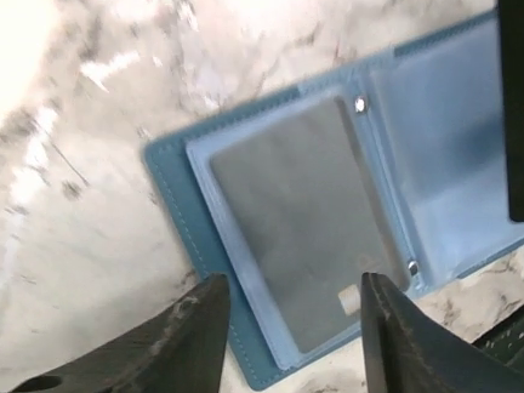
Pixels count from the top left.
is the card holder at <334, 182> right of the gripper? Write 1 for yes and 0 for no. 1
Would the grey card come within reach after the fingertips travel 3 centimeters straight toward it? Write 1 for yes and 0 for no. 0
